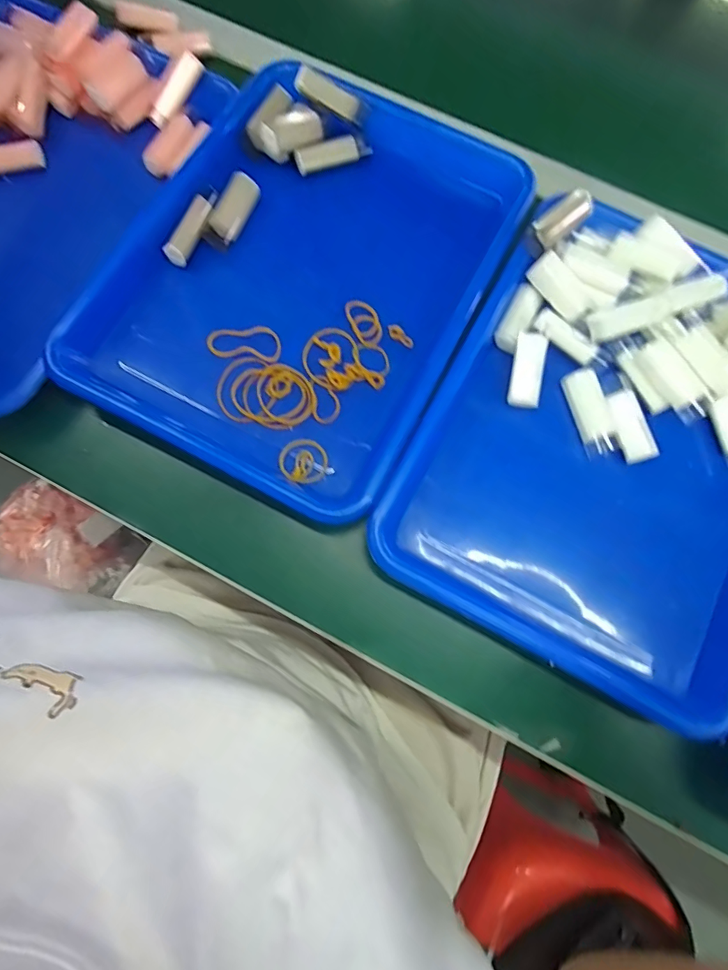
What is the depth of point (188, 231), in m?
0.34
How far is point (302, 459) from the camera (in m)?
0.32
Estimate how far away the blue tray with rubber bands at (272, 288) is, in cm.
34.2
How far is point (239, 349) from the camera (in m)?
0.34
